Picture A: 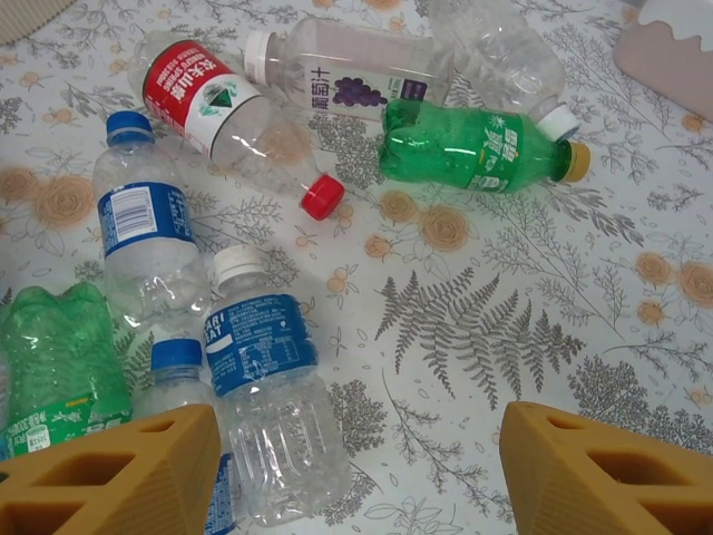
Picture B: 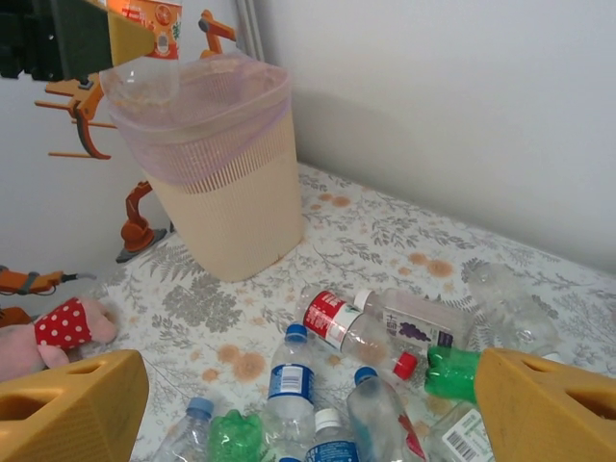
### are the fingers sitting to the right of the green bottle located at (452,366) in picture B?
no

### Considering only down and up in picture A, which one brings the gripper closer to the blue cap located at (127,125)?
up

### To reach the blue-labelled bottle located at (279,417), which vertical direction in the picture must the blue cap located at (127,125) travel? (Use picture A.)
down

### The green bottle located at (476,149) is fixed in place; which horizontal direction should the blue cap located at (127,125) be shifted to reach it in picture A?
right

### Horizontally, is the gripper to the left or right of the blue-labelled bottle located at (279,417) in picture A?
right

